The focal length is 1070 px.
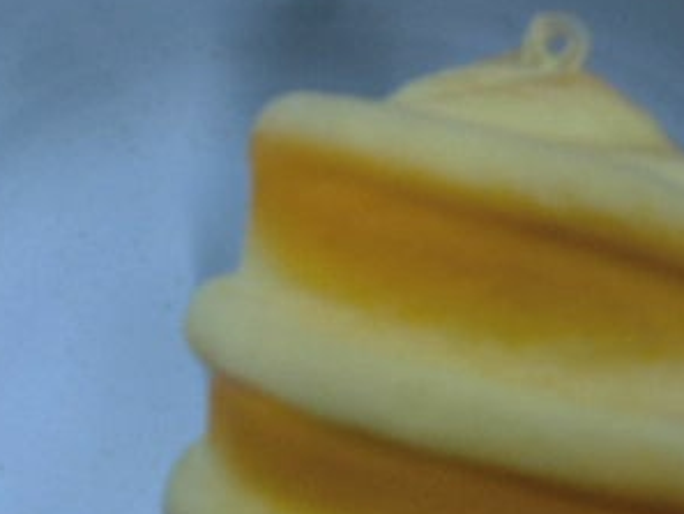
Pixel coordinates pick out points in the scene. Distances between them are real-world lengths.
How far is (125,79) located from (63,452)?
0.200 feet

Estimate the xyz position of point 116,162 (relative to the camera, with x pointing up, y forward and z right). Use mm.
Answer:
(13, 150, -32)

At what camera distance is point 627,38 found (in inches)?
5.15

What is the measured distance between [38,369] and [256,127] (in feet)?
0.24

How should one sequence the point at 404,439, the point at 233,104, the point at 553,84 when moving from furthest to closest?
the point at 233,104
the point at 553,84
the point at 404,439

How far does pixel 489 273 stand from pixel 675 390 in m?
0.02

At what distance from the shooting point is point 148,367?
0.528ft

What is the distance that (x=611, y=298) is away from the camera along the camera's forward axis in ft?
0.33

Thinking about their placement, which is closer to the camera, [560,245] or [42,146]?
[560,245]

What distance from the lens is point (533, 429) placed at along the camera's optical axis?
96 millimetres

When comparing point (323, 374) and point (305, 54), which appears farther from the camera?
point (305, 54)

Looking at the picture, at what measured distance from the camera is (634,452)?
0.10m

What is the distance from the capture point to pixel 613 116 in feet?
0.38

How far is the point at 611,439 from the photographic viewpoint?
0.319ft

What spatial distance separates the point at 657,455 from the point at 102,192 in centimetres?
8.7

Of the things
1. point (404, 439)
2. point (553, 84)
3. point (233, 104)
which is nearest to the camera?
point (404, 439)

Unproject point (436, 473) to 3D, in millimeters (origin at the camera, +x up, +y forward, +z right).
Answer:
(-19, 97, 8)

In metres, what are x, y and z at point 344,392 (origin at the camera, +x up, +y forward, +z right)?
(-0.012, 0.097, 0.000)

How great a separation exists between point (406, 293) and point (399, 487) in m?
0.02

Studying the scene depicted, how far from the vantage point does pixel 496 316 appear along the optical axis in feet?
0.32

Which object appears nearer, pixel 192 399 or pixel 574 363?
pixel 574 363

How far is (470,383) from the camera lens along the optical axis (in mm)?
97

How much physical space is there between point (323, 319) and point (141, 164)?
60mm
